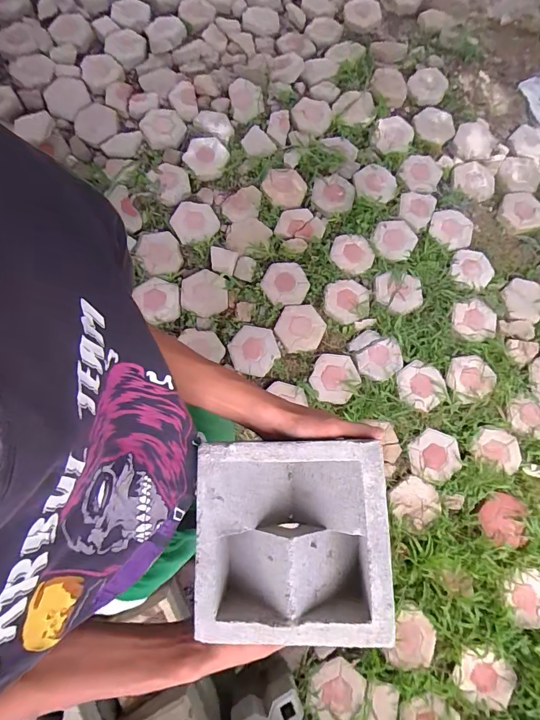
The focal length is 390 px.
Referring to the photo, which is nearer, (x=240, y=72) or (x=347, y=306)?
(x=347, y=306)

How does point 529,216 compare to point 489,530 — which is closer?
point 489,530

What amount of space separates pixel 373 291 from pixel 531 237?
31.96 inches

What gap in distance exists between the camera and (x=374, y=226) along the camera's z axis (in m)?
1.787

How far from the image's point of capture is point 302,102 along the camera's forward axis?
6.106 feet

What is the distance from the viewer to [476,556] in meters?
1.398

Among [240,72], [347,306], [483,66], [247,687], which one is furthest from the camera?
[483,66]

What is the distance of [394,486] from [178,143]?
1755 mm

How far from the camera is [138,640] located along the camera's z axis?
404 millimetres

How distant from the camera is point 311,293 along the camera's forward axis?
66.67 inches

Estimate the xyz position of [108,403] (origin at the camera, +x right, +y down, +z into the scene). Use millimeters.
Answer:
(-130, 35, 314)

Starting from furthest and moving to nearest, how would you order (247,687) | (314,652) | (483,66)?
(483,66)
(314,652)
(247,687)

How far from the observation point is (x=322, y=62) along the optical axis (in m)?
2.012

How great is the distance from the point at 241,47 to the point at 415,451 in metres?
2.049

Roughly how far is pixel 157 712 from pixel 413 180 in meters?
2.152

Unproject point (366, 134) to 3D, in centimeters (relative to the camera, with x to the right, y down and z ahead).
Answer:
(46.1, -107.1, 184.5)

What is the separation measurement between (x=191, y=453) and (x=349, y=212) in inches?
64.79

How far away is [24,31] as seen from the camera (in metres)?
1.797

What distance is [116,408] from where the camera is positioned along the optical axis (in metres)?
0.335

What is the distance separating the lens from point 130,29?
1.841 meters

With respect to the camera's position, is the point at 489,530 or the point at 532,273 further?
the point at 532,273

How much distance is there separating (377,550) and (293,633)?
4.61 inches

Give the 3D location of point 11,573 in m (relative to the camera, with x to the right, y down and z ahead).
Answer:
(-0.150, 0.124, 0.225)
